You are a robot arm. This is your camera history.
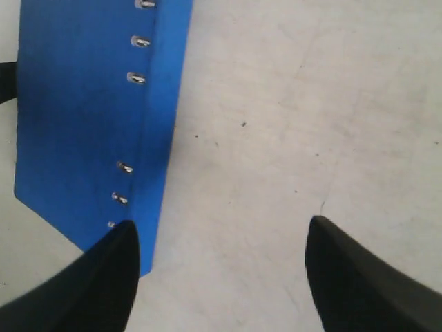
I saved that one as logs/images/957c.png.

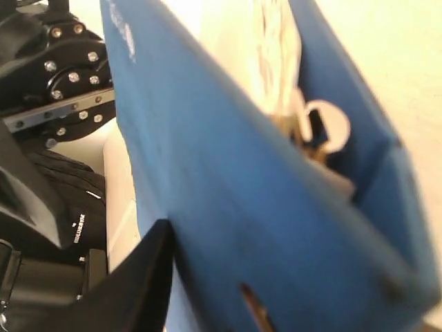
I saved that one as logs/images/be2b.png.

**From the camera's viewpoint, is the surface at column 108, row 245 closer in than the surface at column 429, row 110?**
No.

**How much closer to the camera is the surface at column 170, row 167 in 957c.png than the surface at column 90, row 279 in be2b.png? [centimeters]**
26.1 centimeters.

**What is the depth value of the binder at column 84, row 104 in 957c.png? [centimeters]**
21.5 centimeters.

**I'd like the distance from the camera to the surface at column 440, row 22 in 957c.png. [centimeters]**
11.8 centimeters.

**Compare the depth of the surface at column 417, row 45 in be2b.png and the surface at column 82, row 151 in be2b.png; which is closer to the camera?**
The surface at column 417, row 45 in be2b.png.

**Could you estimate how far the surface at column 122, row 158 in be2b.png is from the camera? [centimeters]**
66.7 centimeters.

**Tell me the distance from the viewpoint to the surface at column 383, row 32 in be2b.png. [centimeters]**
21.5 centimeters.

